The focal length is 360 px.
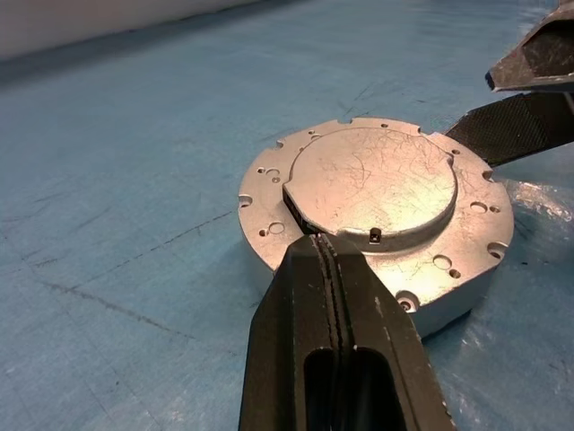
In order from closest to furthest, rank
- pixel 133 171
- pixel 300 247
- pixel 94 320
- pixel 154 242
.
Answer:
pixel 300 247 → pixel 94 320 → pixel 154 242 → pixel 133 171

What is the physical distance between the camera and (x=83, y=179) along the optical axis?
21.3cm

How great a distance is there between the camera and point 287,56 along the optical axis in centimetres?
37.1

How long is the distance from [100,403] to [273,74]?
300mm

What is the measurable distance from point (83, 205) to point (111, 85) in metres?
0.198

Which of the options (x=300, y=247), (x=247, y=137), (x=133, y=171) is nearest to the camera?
(x=300, y=247)

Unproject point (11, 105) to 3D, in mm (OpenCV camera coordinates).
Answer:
(-254, -103, 320)

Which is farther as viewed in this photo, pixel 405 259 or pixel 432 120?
pixel 432 120

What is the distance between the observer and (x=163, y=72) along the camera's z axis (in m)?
0.358

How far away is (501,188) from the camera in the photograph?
124 millimetres

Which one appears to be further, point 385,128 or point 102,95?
point 102,95

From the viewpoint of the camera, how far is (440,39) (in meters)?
0.387

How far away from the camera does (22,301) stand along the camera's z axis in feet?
0.471

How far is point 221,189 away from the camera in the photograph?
0.636 ft

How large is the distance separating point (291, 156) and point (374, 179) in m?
0.039

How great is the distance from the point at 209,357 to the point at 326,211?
63mm

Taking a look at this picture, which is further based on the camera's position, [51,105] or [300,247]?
[51,105]

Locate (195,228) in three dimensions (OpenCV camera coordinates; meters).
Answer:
(-0.045, 0.005, 0.171)

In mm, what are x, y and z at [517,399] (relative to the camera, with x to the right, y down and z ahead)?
(68, 53, 103)

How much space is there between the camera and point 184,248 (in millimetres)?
161

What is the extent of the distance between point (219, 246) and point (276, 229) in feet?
0.158

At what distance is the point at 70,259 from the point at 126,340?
0.060 meters

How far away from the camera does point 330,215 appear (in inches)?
4.53
